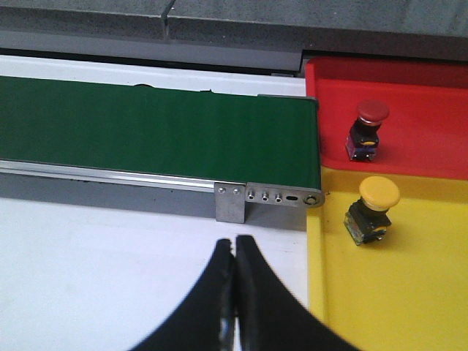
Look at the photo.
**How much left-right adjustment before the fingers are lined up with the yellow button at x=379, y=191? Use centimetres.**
13.7 cm to the right

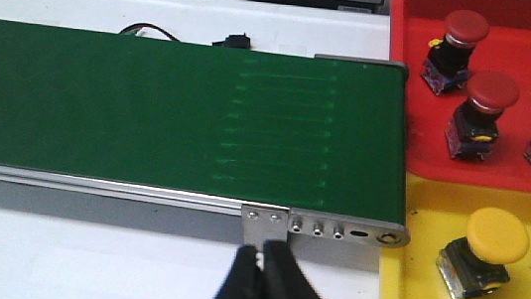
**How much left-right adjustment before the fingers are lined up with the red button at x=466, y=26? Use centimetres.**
17.3 cm to the right

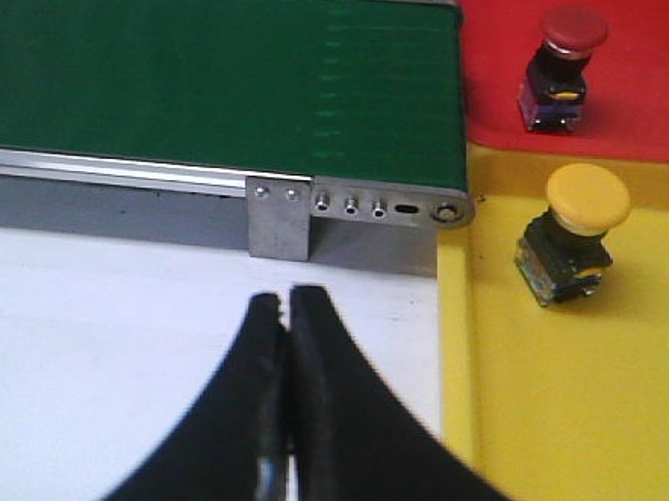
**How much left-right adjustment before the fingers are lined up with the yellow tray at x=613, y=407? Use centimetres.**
15.4 cm to the right

